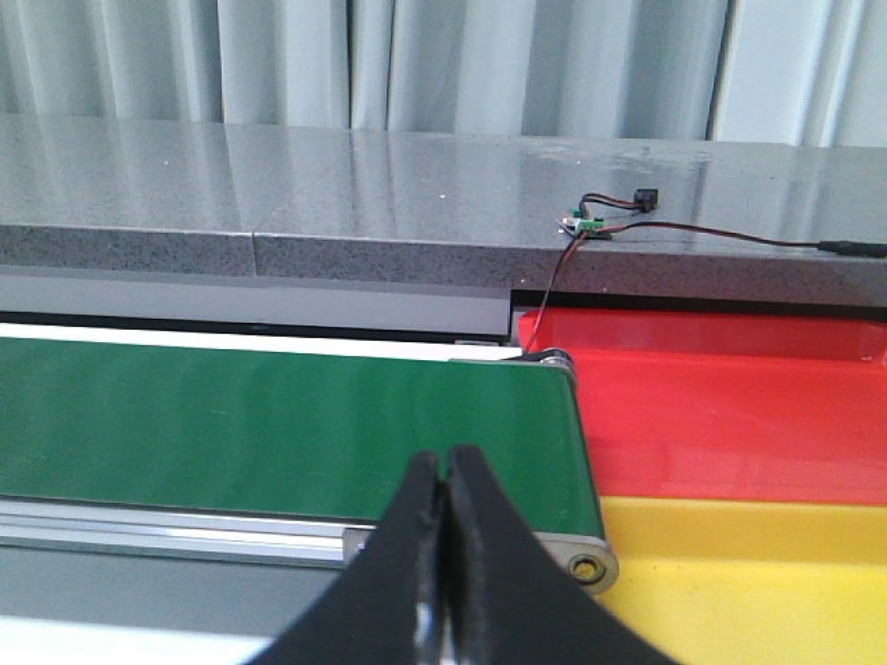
- jaws-to-yellow tray located at <725, 582> translation: Right by 14.2 cm, down by 18.0 cm, forward by 18.6 cm
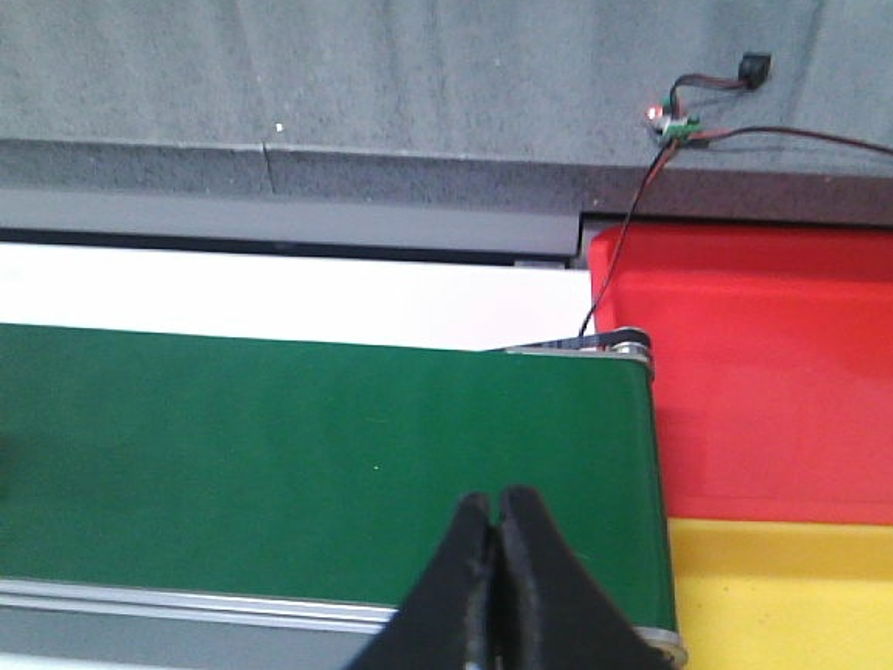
- jaws-to-yellow tray located at <821, 627> translation: Right by 15.2 cm, down by 18.3 cm, forward by 19.7 cm
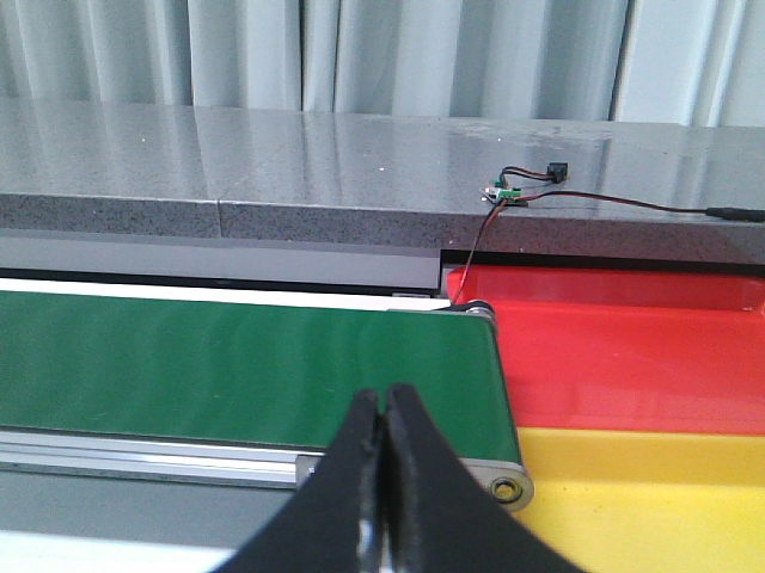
- jaws-to-yellow tray located at <643, 501> translation: Right by 15.3 cm, down by 18.1 cm, forward by 18.6 cm
